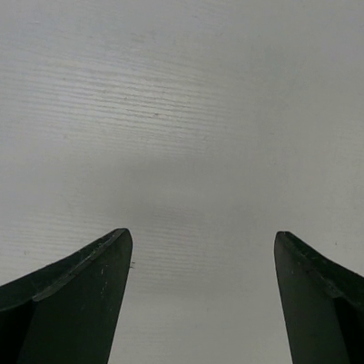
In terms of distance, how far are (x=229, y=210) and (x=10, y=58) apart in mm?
211

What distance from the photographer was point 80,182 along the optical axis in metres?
0.30

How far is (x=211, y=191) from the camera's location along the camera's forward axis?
310 millimetres

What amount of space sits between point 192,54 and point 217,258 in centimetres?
17.6

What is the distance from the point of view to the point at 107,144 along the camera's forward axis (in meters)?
0.30

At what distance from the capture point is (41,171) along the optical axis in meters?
0.29

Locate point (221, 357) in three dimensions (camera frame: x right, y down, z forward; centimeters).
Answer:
(3.8, 16.6, 32.7)

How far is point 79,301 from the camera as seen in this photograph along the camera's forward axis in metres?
0.10

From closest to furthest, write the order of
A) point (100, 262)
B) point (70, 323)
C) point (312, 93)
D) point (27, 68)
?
point (70, 323), point (100, 262), point (27, 68), point (312, 93)

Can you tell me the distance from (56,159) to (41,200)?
0.116 ft

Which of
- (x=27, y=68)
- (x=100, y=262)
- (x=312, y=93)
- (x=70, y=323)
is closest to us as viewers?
(x=70, y=323)

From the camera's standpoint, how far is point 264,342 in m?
0.33

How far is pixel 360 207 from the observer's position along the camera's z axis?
12.89 inches

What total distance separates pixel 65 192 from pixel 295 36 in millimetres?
236

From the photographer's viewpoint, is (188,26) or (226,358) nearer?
(188,26)

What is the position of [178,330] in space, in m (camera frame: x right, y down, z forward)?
(-0.003, 0.135, 0.319)

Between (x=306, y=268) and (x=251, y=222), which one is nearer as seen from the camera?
(x=306, y=268)

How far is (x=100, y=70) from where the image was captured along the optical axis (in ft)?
0.95

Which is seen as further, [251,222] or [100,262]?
[251,222]

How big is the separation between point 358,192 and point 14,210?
0.30m

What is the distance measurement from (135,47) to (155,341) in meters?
0.25

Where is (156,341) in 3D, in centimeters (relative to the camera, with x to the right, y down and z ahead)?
(-2.3, 14.5, 31.8)

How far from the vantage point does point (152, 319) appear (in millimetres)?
316
